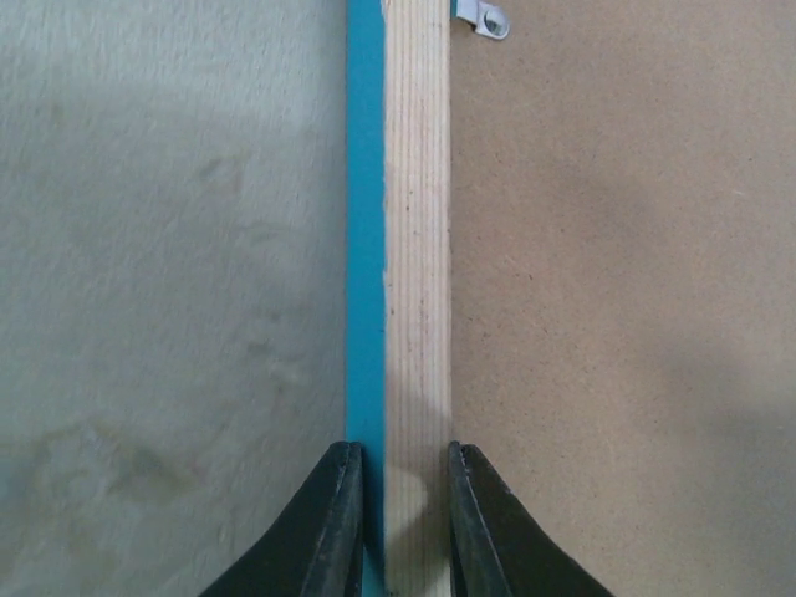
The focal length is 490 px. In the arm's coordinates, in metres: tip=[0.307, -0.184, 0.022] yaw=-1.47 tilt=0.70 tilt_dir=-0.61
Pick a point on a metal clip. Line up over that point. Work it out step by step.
Metal clip: at (490, 21)
Going straight down, the gripper lands at: (406, 472)
Gap right in the picture ≈ 0.023 m
Gap up in the picture ≈ 0.098 m
Picture right, in the arm's axes = (cos(yaw), sin(yaw)) = (cos(-1.47), sin(-1.47)) = (0.101, -0.995)
Picture up, in the arm's axes = (-sin(yaw), cos(yaw)) = (0.995, 0.101)
Move = gap right × picture right + gap up × picture up = 0.023 × (0.101, -0.995) + 0.098 × (0.995, 0.101) = (0.100, -0.013) m
New position = tip + move = (0.307, -0.184) + (0.100, -0.013) = (0.407, -0.197) m
Length of the move = √(0.100² + (-0.013)²) = 0.101 m
Lined up to begin with (within 0.02 m)? 0.101 ≥ 0.02, so no
